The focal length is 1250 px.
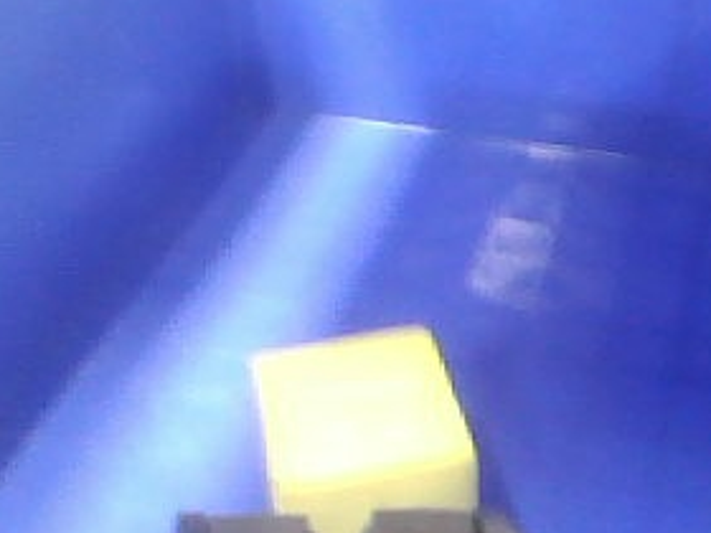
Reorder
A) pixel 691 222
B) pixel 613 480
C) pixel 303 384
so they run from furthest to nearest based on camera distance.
pixel 691 222
pixel 613 480
pixel 303 384

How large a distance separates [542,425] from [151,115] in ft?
0.74

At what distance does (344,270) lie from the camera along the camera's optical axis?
21.35 inches

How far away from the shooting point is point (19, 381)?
480 millimetres

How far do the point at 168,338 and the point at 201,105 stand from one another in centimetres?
14.5

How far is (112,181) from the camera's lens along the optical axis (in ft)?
1.75

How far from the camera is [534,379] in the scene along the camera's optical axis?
0.48m

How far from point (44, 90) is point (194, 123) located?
127mm

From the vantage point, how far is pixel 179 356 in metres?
0.50

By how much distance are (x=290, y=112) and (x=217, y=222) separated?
10.1 centimetres

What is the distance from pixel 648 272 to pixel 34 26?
26.9cm

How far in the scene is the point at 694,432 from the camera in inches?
17.99

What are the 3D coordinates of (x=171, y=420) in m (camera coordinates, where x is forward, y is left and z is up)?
(0.471, 0.069, -0.058)

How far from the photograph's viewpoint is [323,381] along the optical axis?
1.313ft

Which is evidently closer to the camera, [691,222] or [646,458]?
[646,458]

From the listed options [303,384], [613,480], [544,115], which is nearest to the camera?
[303,384]

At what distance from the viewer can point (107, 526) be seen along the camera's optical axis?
1.416 ft

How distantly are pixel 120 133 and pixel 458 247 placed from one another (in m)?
0.15

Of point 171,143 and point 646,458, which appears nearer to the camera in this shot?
point 646,458

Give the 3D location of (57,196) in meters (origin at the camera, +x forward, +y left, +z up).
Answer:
(0.497, 0.118, 0.028)

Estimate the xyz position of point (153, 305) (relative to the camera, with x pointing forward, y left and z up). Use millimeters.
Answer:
(525, 85, -17)

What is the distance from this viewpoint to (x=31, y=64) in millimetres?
470

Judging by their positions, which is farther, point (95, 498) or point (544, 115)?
point (544, 115)
